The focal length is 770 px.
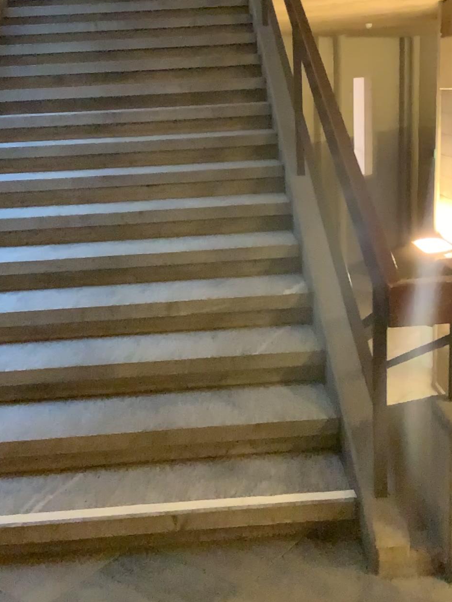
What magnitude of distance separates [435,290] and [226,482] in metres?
1.07

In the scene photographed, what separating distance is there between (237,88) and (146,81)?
0.59 m

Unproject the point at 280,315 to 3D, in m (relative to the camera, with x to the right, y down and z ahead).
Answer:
(0.24, 0.07, 3.41)

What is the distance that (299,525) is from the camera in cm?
259

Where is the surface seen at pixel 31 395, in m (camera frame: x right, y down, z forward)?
(-0.78, 0.38, 3.09)

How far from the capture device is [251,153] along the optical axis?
446cm

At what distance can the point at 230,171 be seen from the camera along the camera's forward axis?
4314mm

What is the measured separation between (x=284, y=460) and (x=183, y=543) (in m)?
0.50

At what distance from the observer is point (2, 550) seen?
257cm

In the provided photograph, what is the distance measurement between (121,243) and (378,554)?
77.8 inches

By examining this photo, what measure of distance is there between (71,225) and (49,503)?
64.9 inches

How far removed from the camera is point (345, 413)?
270cm

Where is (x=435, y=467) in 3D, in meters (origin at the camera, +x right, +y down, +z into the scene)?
(0.70, 0.56, 2.58)

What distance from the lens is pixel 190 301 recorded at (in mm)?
3471

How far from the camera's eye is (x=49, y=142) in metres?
4.42

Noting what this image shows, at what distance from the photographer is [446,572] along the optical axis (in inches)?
92.6

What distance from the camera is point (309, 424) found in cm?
290
